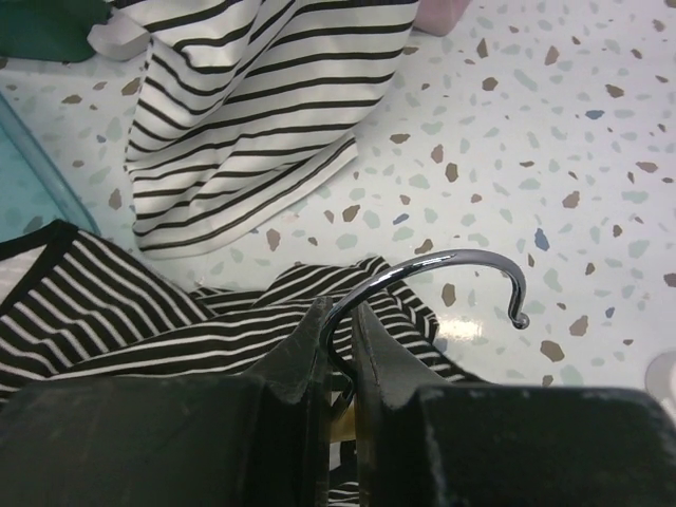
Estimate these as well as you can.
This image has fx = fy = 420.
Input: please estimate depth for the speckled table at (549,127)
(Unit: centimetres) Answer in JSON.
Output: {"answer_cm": 41.4}
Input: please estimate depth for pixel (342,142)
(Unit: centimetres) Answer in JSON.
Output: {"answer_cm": 38.4}
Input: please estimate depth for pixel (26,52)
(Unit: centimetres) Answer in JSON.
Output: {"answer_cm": 41.1}
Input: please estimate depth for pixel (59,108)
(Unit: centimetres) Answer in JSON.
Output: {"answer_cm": 40.7}
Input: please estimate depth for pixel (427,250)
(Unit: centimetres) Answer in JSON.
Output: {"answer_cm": 37.4}
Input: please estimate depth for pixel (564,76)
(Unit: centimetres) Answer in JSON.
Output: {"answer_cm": 43.2}
